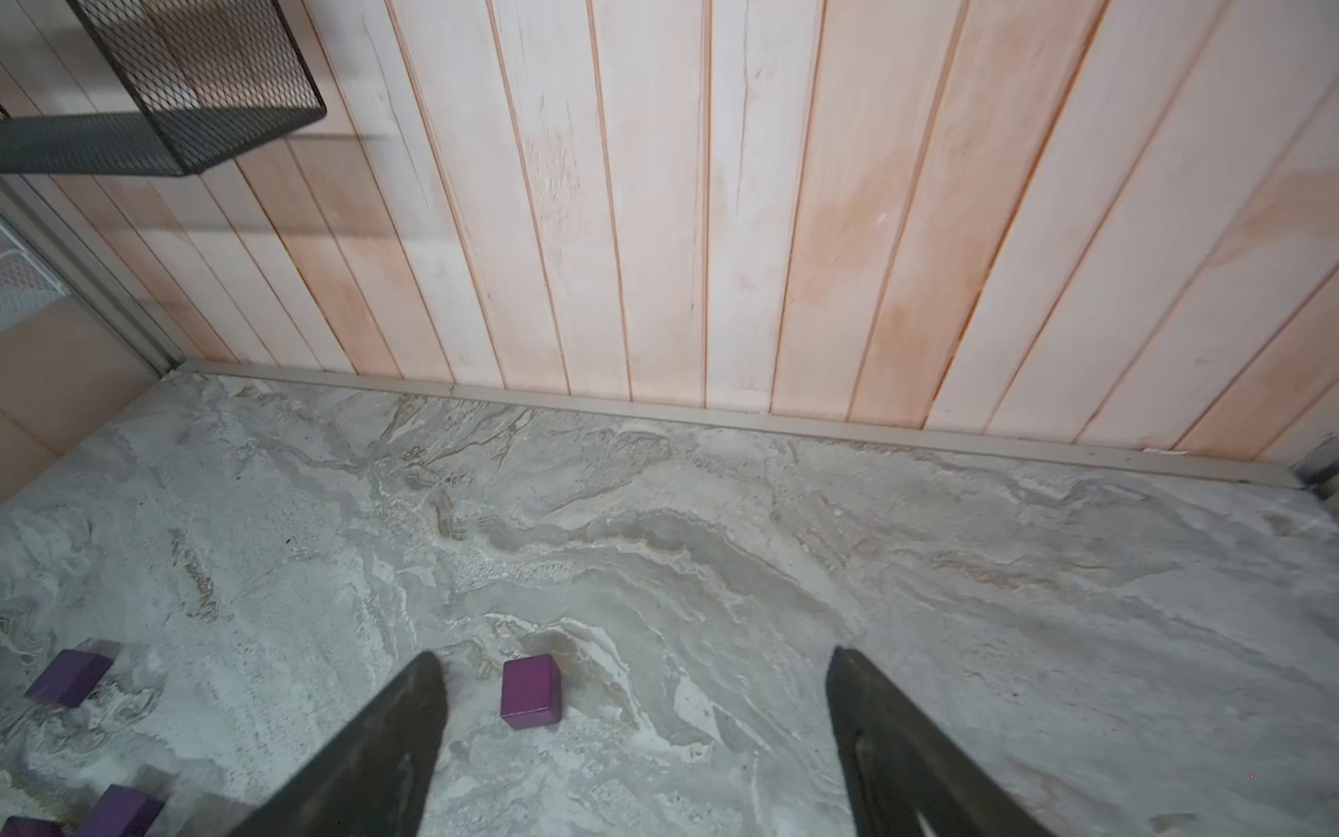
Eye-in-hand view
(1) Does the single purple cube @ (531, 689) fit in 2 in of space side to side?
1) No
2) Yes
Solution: 2
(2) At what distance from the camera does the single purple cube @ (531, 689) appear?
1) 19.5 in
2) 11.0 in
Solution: 2
